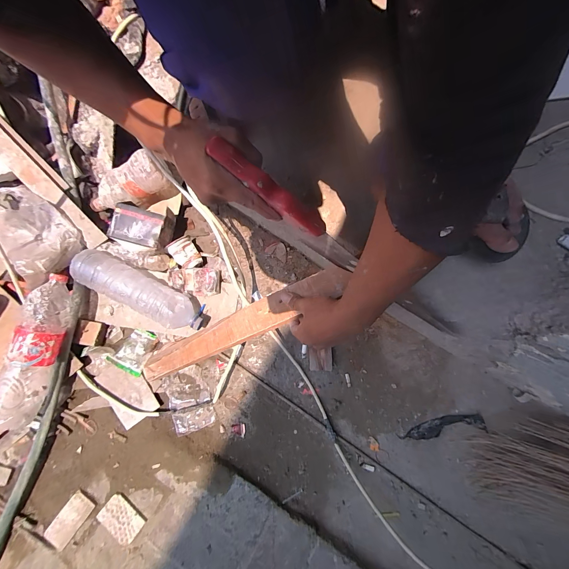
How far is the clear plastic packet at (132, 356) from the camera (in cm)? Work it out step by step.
Edges: (148, 331), (126, 371)
Actual size ≈ 11.4 cm
Size in pixels = √((148 − 126)² + (371 − 331)²) = 46 px
Focal length ≈ 280 px
Distance = focal length × actual size / size in pixels = 280 × 11.4 / 46 = 69.4 cm
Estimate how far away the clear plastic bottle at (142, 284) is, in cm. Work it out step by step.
Edges: (72, 258), (200, 323)
Actual size ≈ 33.3 cm
Size in pixels = √((200 − 72)² + (323 − 258)²) = 144 px
Distance = focal length × actual size / size in pixels = 280 × 33.3 / 144 = 64.8 cm
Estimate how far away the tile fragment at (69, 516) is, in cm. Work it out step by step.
Edges: (87, 497), (51, 545)
Actual size ≈ 13.2 cm
Size in pixels = √((87 − 51)² + (545 − 497)²) = 60 px
Distance = focal length × actual size / size in pixels = 280 × 13.2 / 60 = 61.6 cm
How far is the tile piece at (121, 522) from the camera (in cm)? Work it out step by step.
Edges: (106, 503), (136, 536)
Actual size ≈ 9.8 cm
Size in pixels = √((136 − 106)² + (536 − 503)²) = 45 px
Distance = focal length × actual size / size in pixels = 280 × 9.8 / 45 = 61.0 cm
